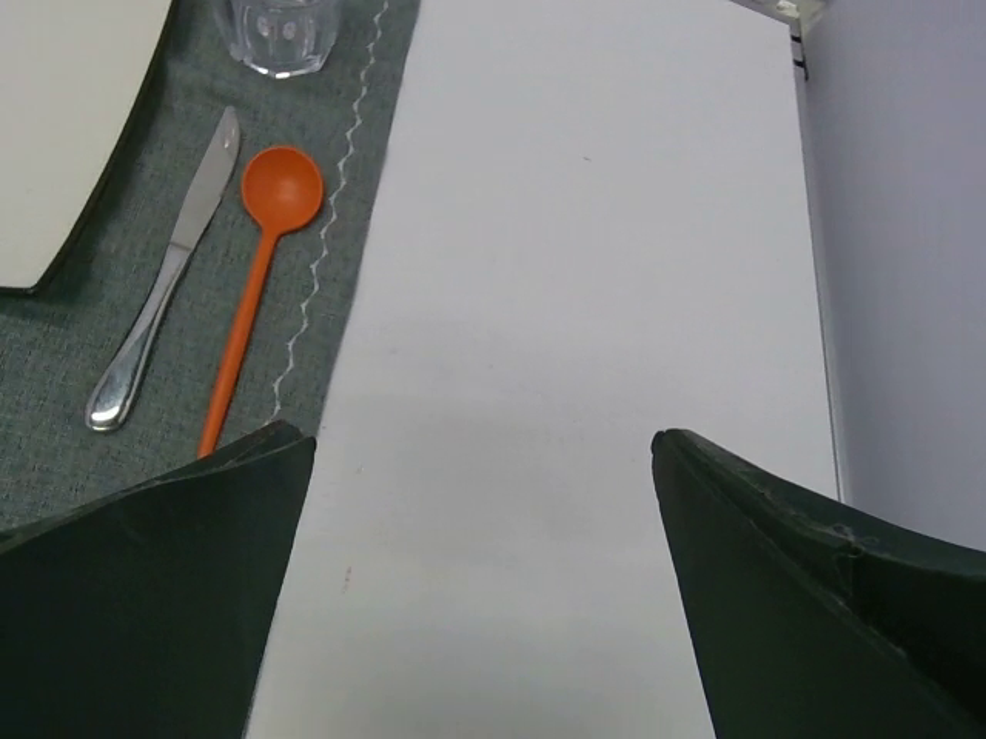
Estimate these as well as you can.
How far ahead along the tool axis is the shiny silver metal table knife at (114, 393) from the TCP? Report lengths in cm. 8.4 centimeters
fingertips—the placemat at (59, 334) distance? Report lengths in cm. 23.4 centimeters
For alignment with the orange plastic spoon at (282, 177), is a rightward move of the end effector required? No
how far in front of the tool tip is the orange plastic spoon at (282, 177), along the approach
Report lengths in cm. 20.1 centimeters
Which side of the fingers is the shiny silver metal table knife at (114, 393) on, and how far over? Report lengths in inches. 6.6 inches to the left
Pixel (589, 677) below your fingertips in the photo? Yes
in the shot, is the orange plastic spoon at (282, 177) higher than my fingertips Yes
